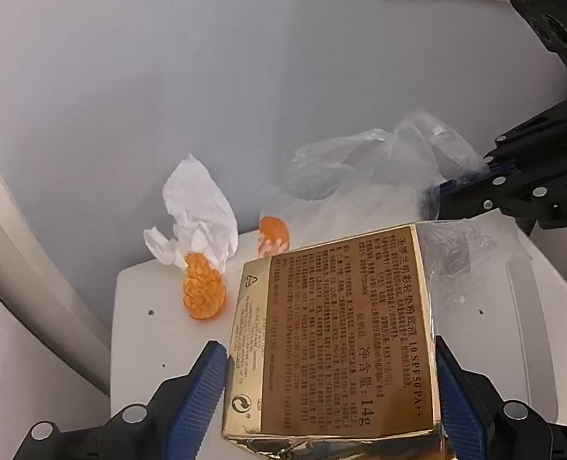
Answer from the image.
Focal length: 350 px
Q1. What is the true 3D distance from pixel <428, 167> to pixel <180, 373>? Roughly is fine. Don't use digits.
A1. Twenty-one centimetres

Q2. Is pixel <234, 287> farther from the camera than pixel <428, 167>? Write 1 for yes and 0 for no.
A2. 1

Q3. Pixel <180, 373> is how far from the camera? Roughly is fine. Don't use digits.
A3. Twenty-two centimetres

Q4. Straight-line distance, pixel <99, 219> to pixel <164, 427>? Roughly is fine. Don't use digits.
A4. Twenty-five centimetres

